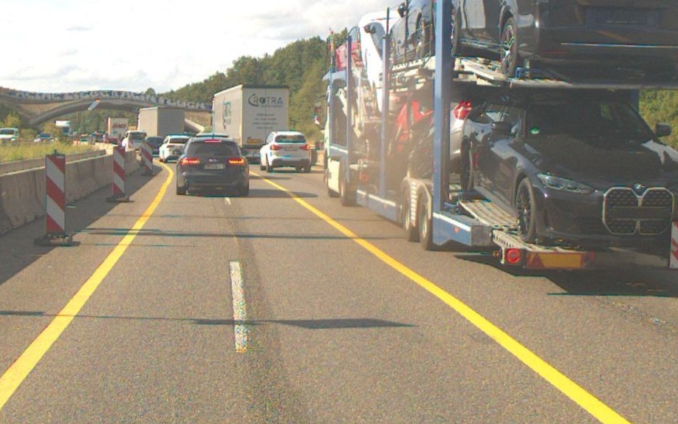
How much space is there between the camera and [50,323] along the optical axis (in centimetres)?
956

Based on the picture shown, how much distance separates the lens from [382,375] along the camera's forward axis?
7.77 m

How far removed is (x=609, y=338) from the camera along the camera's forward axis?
931 centimetres

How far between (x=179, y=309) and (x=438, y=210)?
611cm

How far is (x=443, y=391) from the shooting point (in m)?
7.35

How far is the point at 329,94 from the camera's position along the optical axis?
1217 inches

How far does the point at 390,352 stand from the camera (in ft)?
28.5

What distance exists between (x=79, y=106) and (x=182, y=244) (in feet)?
7.64

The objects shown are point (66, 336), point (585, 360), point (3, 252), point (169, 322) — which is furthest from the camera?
point (3, 252)

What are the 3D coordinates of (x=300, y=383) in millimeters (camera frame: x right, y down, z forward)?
(-235, 998, 7412)

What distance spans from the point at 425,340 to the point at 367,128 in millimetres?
15023

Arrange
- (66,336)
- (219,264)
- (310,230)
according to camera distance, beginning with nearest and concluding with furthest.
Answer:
(66,336)
(219,264)
(310,230)

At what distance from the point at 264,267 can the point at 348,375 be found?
20.4 ft

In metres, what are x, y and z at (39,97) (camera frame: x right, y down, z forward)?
(-4.14, -1.50, 16.20)

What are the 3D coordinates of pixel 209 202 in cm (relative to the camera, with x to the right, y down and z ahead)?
(-294, -21, 2694)

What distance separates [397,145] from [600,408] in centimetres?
1355

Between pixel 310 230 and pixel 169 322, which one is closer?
pixel 169 322

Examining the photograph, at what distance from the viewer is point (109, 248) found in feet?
51.7

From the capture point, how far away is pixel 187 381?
738cm

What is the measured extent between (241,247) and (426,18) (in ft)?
16.0

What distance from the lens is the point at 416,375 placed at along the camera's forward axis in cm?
789

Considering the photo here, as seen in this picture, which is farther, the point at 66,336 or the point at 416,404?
the point at 66,336

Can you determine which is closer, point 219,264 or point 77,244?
point 219,264
